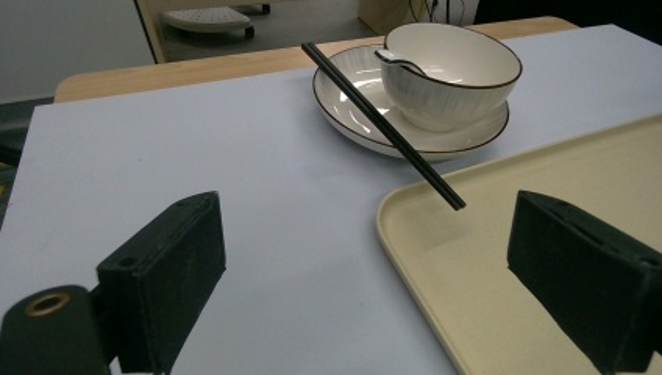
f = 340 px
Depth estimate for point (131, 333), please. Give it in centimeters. 6.2
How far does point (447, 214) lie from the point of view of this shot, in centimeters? 25.1
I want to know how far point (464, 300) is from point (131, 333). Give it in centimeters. 19.1
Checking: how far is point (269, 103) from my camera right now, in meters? 0.340
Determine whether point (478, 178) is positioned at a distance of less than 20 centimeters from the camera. Nope.
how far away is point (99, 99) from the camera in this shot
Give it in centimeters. 32.6
